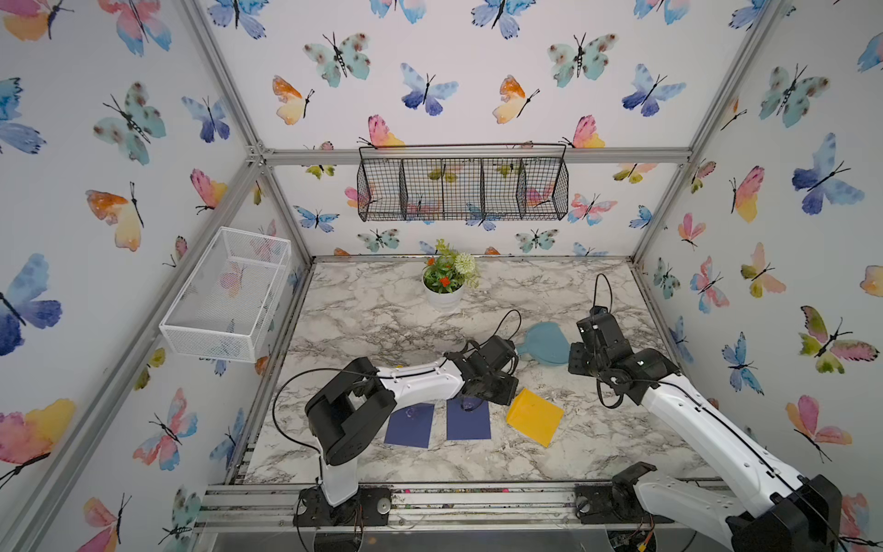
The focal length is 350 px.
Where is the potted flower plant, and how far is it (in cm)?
(445, 274), 97.3 cm
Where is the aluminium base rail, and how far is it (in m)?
(450, 504), 0.767 m
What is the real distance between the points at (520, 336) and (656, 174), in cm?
62.1
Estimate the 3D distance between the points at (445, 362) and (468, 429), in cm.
33.2
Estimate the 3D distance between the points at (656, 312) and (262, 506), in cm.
122.8
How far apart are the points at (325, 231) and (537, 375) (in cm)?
83.2
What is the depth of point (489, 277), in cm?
118.6
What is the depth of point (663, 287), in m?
1.130
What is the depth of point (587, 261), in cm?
123.9
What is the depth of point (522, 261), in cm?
124.9
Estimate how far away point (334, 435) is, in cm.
47.1
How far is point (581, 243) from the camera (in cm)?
123.5
